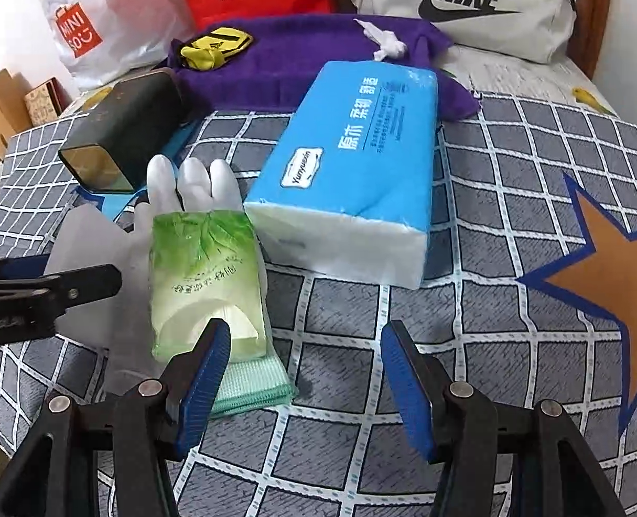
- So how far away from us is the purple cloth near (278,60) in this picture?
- 33.9 centimeters
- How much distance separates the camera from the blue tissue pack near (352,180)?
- 14.3 centimeters
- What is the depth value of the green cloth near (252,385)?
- 14.5 centimeters
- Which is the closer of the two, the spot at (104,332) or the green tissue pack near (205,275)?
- The green tissue pack near (205,275)
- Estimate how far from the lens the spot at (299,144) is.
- 16.3 centimeters
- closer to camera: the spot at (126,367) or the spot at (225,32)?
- The spot at (126,367)
